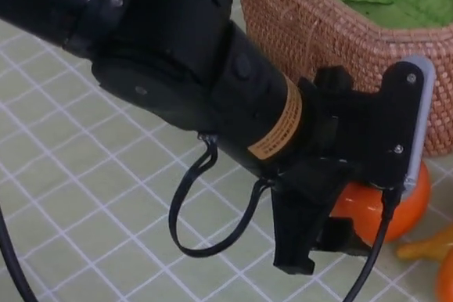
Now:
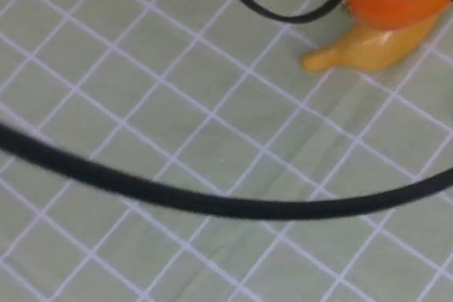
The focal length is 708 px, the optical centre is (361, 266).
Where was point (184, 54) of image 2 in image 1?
hidden
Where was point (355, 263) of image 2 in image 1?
out of view
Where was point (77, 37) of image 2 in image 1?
[217, 202]
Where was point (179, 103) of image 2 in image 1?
hidden
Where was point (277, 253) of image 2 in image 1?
out of view
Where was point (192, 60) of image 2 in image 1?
hidden
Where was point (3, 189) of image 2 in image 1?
out of view
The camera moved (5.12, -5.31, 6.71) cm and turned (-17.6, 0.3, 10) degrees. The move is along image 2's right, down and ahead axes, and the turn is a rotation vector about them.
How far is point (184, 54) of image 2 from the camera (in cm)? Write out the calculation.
Same point in image 1: hidden, so can't triangulate
Estimated depth ≈ 50.2 cm
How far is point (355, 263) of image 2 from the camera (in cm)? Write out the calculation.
Same point in image 1: out of view, so can't triangulate
Estimated depth ≈ 43.9 cm
